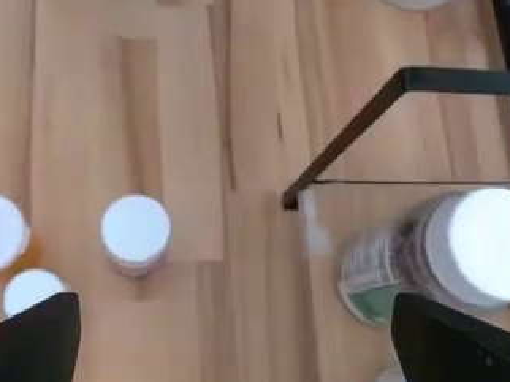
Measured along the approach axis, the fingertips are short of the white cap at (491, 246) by 0.10 m.
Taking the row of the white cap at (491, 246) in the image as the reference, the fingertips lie below it.
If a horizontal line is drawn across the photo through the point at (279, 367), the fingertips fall above it.
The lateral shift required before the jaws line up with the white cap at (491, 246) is 0.11 m right.
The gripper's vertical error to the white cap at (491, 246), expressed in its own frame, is 0.03 m down.
